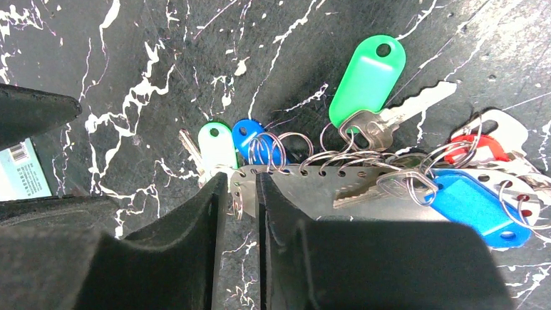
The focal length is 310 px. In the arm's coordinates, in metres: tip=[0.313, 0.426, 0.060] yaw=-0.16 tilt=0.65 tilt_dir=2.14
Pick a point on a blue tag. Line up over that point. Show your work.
Blue tag: pixel (465, 202)
Spot straight below the gripper: (269, 150)
Offset right in the picture: about 0.098 m
Offset up in the picture: about -0.003 m
Picture right, in the arm's axes = (cos(yaw), sin(yaw)) = (cos(-0.16), sin(-0.16)) = (0.987, -0.159)
Picture up, in the arm's axes = (-sin(yaw), cos(yaw)) = (0.159, 0.987)
Move = offset right * picture right + offset up * picture up = 0.098 * (0.987, -0.159) + (-0.003) * (0.159, 0.987) = (0.096, -0.019) m
Target = tip + move = (0.313, 0.426) + (0.096, -0.019) = (0.409, 0.407) m
Distance to move = sqrt(0.096^2 + (-0.019)^2) = 0.098 m
Lined up to begin with (within 0.02 m)? 0.098 >= 0.02, so no
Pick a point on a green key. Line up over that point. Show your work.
Green key: pixel (373, 70)
Spot straight below the gripper: (269, 150)
Offset right in the picture: about 0.051 m
Offset up in the picture: about 0.050 m
Picture right, in the arm's axes = (cos(yaw), sin(yaw)) = (cos(-0.16), sin(-0.16)) = (0.987, -0.159)
Picture up, in the arm's axes = (-sin(yaw), cos(yaw)) = (0.159, 0.987)
Move = offset right * picture right + offset up * picture up = 0.051 * (0.987, -0.159) + 0.050 * (0.159, 0.987) = (0.058, 0.041) m
Target = tip + move = (0.313, 0.426) + (0.058, 0.041) = (0.371, 0.467) m
Distance to move = sqrt(0.058^2 + 0.041^2) = 0.071 m
Lined up to begin with (within 0.02 m)? 0.071 >= 0.02, so no
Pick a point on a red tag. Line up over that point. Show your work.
Red tag: pixel (487, 140)
Spot straight below the gripper: (269, 150)
Offset right in the picture: about 0.099 m
Offset up in the picture: about 0.024 m
Picture right, in the arm's axes = (cos(yaw), sin(yaw)) = (cos(-0.16), sin(-0.16)) = (0.987, -0.159)
Picture up, in the arm's axes = (-sin(yaw), cos(yaw)) = (0.159, 0.987)
Move = offset right * picture right + offset up * picture up = 0.099 * (0.987, -0.159) + 0.024 * (0.159, 0.987) = (0.102, 0.008) m
Target = tip + move = (0.313, 0.426) + (0.102, 0.008) = (0.415, 0.434) m
Distance to move = sqrt(0.102^2 + 0.008^2) = 0.102 m
Lined up to begin with (within 0.02 m)? 0.102 >= 0.02, so no
